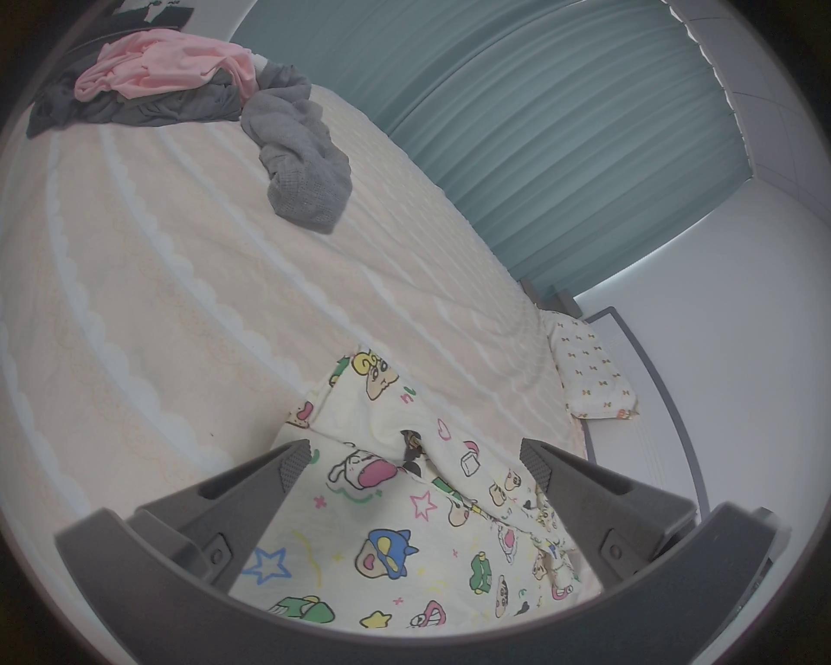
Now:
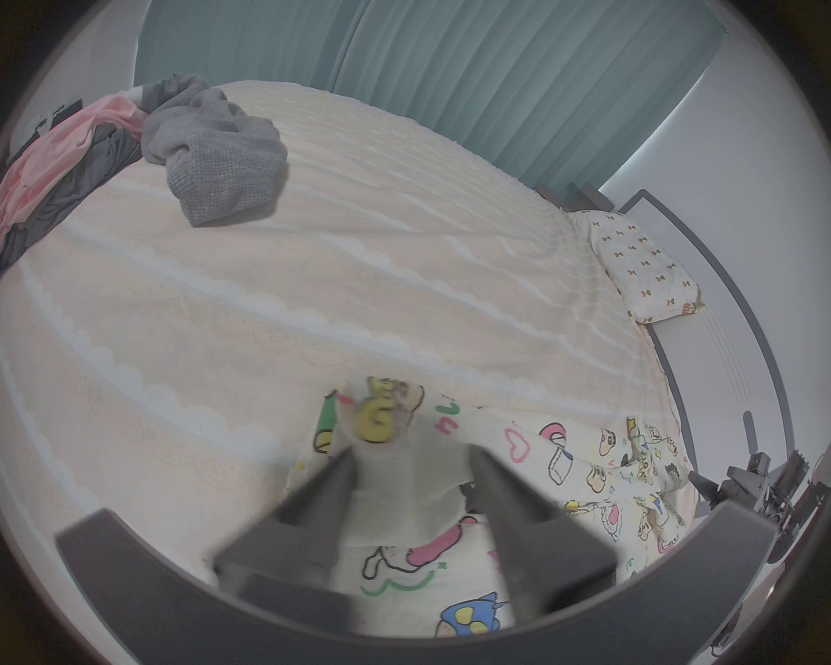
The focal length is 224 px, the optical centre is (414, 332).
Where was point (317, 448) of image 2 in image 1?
[330, 383]
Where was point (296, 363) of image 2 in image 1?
[325, 335]
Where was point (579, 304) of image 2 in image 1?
[519, 380]
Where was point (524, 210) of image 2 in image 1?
[501, 296]
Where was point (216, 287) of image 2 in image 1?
[286, 266]
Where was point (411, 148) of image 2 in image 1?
[432, 217]
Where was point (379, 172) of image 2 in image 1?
[404, 231]
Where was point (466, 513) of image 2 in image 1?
[403, 463]
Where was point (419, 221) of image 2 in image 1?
[420, 279]
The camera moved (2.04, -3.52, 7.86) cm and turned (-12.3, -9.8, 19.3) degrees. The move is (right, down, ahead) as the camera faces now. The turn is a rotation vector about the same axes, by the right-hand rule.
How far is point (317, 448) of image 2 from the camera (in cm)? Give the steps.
Same point in image 1: (330, 383)
Lens distortion: too large to triangulate
Depth ~ 8.9 cm
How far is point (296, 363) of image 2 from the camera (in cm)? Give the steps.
Same point in image 1: (325, 335)
Lens distortion: too large to triangulate
Depth ~ 11.7 cm
